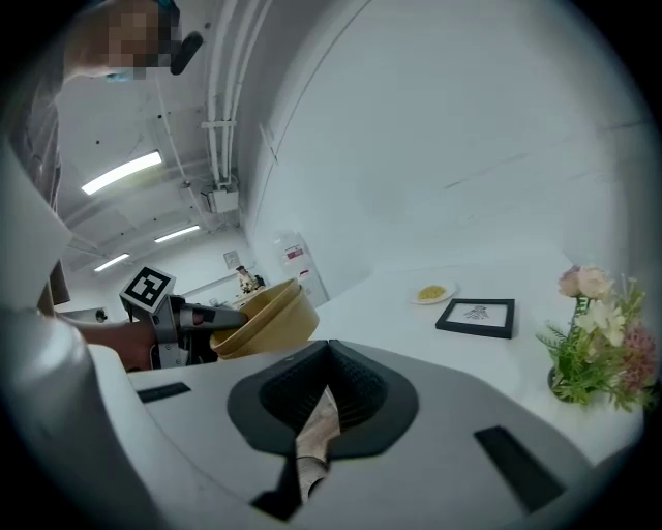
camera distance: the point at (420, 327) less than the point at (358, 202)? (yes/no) Yes
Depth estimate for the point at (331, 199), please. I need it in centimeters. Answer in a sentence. It's 101.9 cm away.
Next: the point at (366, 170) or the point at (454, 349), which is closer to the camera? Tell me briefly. Closer: the point at (454, 349)
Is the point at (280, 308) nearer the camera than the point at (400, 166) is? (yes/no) Yes
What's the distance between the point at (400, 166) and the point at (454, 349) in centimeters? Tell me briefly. Roughly 68.7 cm in a straight line.
